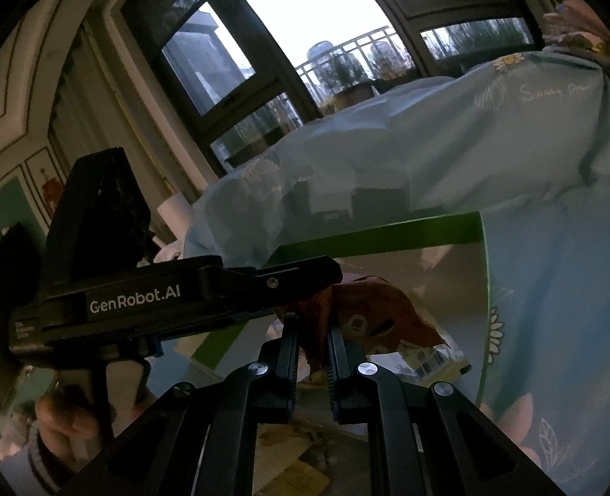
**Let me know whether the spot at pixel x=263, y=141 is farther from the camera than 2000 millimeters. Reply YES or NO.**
NO

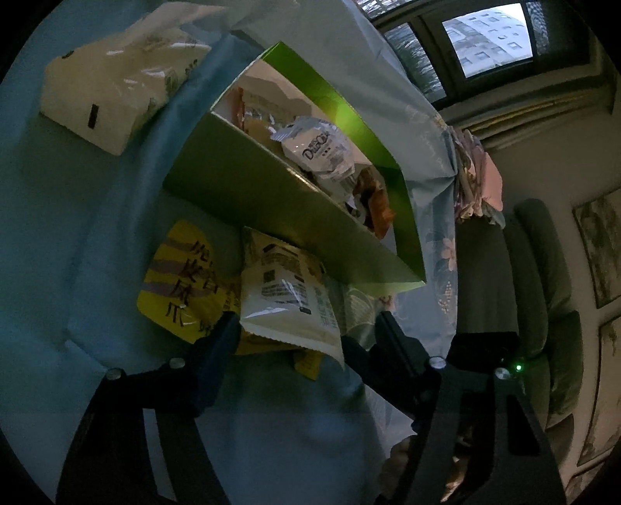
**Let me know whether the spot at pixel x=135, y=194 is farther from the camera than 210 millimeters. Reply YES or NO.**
NO

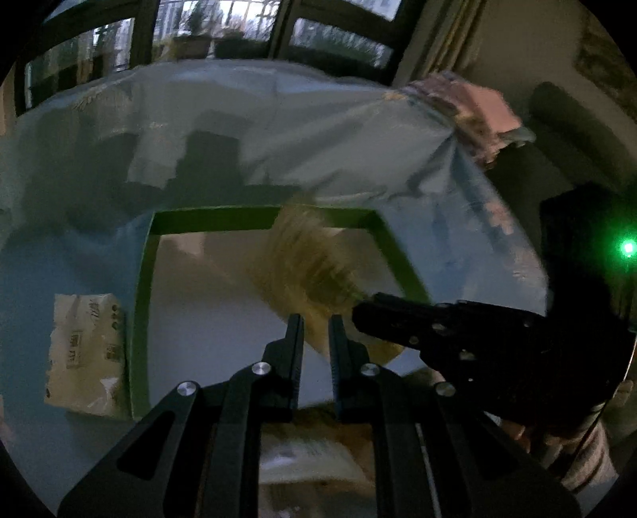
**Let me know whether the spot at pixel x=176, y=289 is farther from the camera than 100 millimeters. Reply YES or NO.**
YES

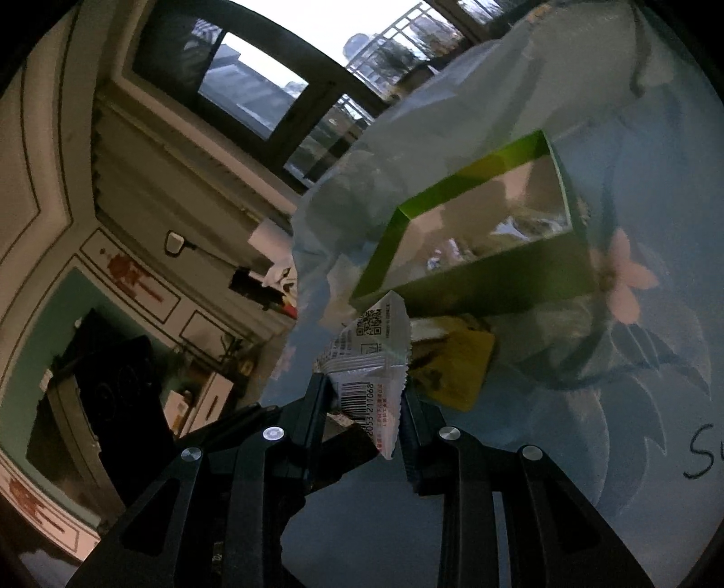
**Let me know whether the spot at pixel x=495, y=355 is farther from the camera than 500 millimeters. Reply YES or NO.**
NO

